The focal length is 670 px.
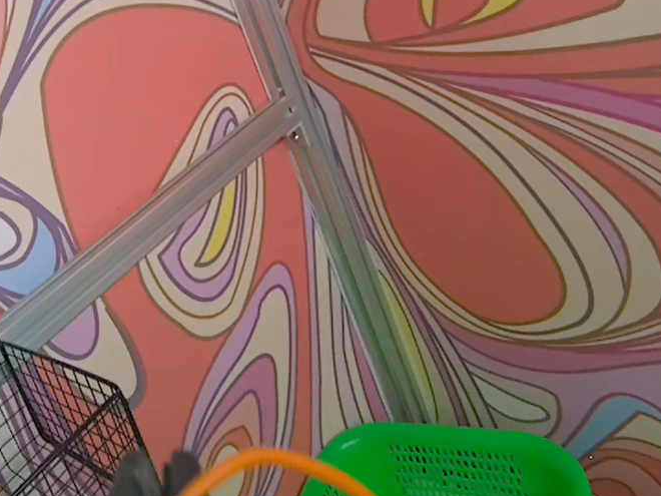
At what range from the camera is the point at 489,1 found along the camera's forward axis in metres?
0.61

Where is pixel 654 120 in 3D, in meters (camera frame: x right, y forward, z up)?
(0.243, 0.606, 0.101)

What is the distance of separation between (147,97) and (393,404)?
1.652 feet

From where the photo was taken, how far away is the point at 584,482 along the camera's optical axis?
0.73 metres

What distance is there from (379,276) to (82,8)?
18.30 inches

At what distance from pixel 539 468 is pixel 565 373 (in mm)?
94

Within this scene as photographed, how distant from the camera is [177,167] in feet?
2.18

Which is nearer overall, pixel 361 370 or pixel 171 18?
pixel 171 18

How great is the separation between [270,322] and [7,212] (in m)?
0.34

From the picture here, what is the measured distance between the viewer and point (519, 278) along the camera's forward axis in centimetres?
76.5

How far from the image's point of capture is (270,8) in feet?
2.35

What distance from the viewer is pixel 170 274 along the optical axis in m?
0.67

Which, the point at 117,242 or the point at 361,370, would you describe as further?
the point at 361,370

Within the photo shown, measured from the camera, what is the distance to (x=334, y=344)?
2.831 feet

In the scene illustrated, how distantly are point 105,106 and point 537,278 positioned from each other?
450 millimetres

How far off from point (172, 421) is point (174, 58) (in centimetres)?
33.5

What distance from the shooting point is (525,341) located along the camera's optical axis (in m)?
0.81

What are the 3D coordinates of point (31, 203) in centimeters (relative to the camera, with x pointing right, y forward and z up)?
(-25.6, 54.2, 3.2)

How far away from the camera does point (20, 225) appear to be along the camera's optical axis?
21.06 inches

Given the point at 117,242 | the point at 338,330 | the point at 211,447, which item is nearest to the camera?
the point at 117,242

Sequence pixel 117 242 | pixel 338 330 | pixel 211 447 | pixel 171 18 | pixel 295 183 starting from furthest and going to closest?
1. pixel 338 330
2. pixel 295 183
3. pixel 211 447
4. pixel 171 18
5. pixel 117 242

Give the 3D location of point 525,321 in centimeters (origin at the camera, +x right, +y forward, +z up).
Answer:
(18.4, 79.1, -6.1)

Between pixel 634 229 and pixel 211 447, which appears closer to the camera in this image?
pixel 634 229
